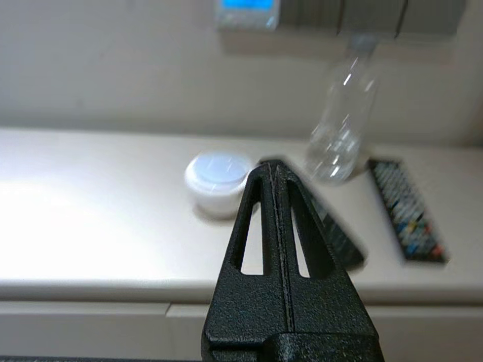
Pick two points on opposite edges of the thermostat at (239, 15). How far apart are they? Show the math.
Real span ≈ 8.5 cm
Opposite edges: (215, 15), (279, 15)
Apparent span = 279 − 215 = 64 px
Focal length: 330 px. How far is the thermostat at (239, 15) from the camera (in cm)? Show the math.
Depth = focal length × real span ÷ apparent span = 330 × 8.5 ÷ 64 = 43.8 cm
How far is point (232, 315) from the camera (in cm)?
7.2
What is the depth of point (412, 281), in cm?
35.8
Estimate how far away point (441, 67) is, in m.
0.499
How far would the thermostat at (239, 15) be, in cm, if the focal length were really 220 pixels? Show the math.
Depth = focal length × real span ÷ apparent span = 220 × 8.5 ÷ 64 = 29.2 cm
